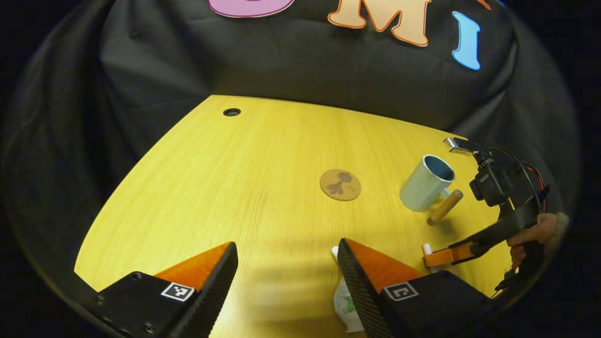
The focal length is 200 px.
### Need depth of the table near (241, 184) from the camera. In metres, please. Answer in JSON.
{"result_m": 0.338}

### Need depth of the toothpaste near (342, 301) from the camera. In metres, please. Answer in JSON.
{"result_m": 0.185}

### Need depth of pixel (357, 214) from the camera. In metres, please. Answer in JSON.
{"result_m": 0.320}

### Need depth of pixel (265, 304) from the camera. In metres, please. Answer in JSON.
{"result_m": 0.189}

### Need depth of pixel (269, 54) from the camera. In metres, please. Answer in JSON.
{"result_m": 0.488}

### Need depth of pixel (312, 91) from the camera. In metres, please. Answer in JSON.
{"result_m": 0.590}

